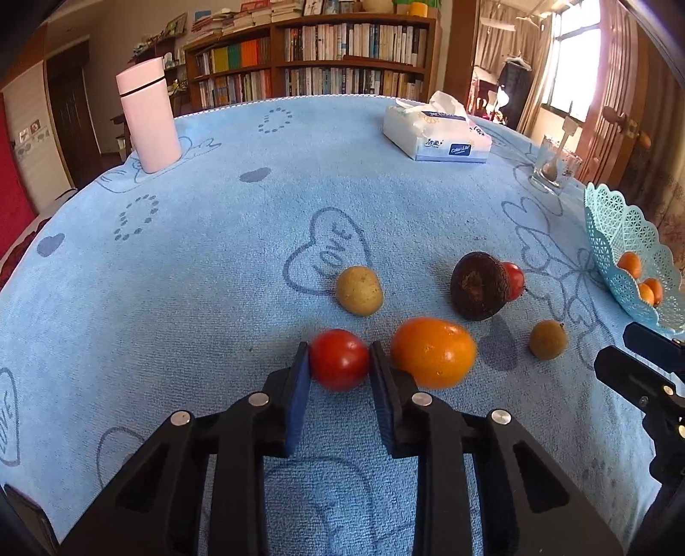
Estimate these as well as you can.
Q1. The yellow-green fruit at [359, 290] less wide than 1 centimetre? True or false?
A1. False.

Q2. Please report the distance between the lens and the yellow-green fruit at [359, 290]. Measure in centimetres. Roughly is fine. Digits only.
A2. 14

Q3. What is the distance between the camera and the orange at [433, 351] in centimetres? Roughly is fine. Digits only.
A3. 10

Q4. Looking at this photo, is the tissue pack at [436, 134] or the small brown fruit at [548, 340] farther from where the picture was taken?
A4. tissue pack

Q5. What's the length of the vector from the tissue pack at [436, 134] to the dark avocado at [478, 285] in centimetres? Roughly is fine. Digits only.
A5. 21

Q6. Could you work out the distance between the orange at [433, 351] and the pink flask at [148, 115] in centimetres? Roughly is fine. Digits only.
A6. 38

